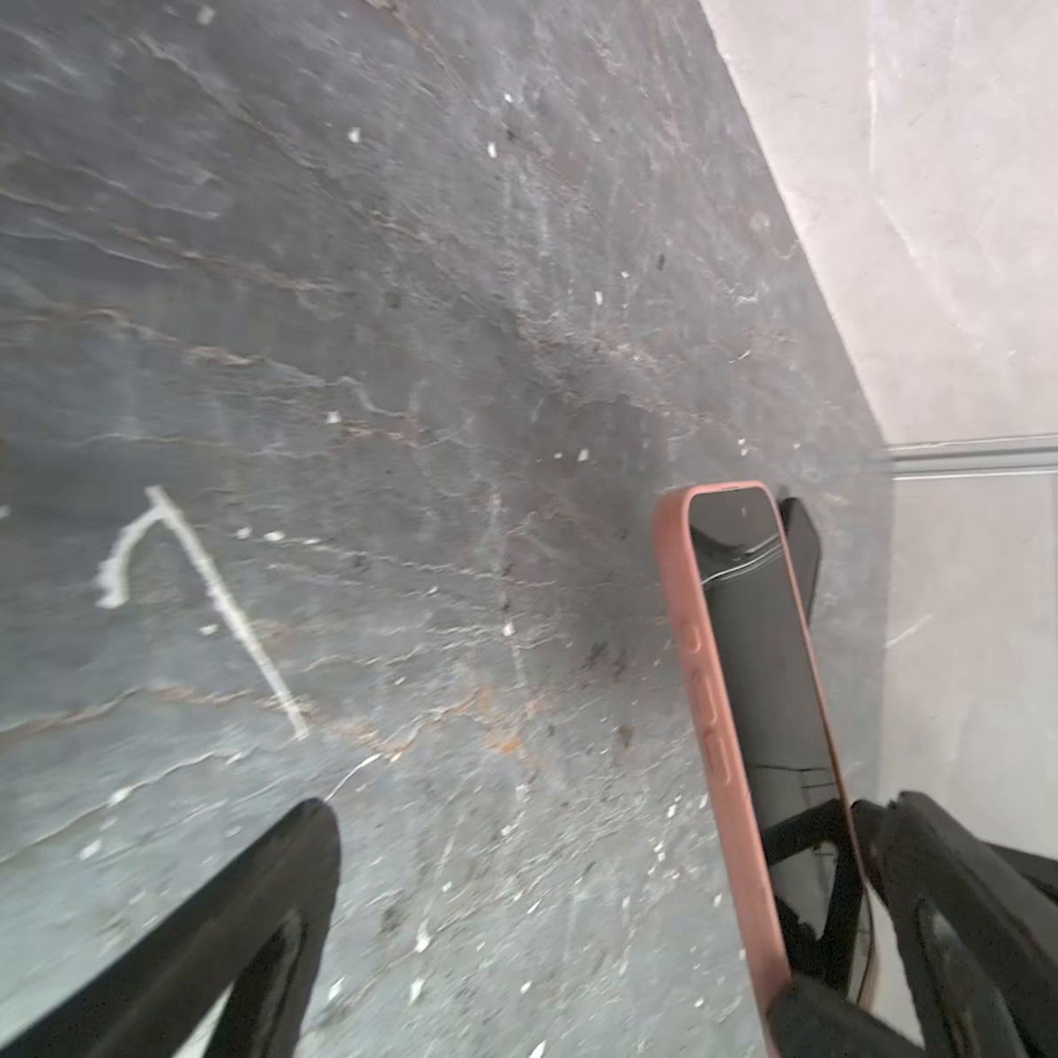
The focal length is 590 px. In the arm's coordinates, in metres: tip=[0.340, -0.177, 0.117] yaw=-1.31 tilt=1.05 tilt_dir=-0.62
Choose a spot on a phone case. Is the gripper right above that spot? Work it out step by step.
Phone case: pixel (671, 534)
Going straight down, the gripper lands at: (287, 742)
Offset right in the picture ≈ 0.050 m
Offset up in the picture ≈ 0.050 m
Picture right, in the arm's axes = (cos(yaw), sin(yaw)) = (cos(-1.31), sin(-1.31)) = (0.258, -0.966)
Picture up, in the arm's axes = (-sin(yaw), cos(yaw)) = (0.966, 0.258)
Move = offset right * picture right + offset up * picture up = 0.050 * (0.258, -0.966) + 0.050 * (0.966, 0.258) = (0.061, -0.035) m
Goal = tip + move = (0.340, -0.177) + (0.061, -0.035) = (0.401, -0.212) m
Distance to move = sqrt(0.061^2 + (-0.035)^2) = 0.070 m
Lined up (within 0.02 m)? 0.070 >= 0.02, so no
